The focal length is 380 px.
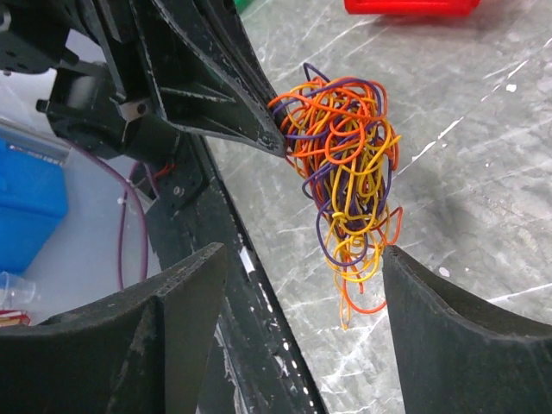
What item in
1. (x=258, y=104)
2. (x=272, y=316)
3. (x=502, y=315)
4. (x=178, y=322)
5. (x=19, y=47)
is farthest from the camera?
(x=272, y=316)

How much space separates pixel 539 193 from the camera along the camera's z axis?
22.4 centimetres

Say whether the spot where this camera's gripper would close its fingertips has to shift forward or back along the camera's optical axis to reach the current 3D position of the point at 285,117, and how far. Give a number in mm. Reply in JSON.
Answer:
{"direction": "forward", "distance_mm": 49}

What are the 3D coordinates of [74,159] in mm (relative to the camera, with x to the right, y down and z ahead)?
(-368, -87, 729)

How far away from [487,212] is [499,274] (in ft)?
0.140

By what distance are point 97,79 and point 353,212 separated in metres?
0.332

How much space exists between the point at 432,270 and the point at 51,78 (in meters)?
0.393

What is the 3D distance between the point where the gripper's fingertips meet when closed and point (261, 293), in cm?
21.4

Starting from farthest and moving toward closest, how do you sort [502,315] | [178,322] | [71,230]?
[71,230], [178,322], [502,315]

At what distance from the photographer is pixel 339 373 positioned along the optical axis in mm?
282

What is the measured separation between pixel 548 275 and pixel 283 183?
237 millimetres

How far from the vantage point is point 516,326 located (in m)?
0.066

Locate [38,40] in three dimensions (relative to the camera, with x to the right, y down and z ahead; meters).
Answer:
(-0.161, -0.114, 0.272)

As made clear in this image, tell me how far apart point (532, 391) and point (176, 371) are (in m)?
0.085

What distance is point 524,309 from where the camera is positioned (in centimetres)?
21.3

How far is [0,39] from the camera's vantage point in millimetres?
266

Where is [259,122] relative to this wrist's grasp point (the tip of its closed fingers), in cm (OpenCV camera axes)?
(-1.9, -6.3, 5.1)

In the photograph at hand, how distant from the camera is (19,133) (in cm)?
69.5

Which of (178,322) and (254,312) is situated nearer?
(178,322)

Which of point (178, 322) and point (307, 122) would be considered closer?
point (178, 322)

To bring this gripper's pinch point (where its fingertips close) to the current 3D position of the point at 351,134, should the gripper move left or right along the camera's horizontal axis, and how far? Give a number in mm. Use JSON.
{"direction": "right", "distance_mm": 27}

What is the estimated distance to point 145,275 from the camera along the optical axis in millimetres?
451

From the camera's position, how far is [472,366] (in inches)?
2.41

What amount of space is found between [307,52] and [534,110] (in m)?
0.243

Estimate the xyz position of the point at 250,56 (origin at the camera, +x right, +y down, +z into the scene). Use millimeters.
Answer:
(-13, -79, 198)

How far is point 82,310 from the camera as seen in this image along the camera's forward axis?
0.292 feet

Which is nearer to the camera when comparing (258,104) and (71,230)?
(258,104)
